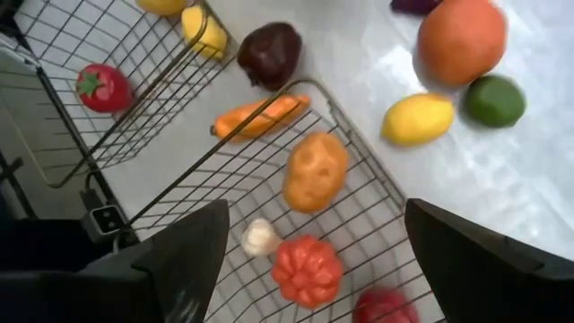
If the yellow lemon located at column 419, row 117 were slid sideways to the farther side edge of the photo, which edge would it reach, right or left?

left

Someone sees this photo directly on a screen. Which half, left or right, should they look at to find the yellow lemon?

right

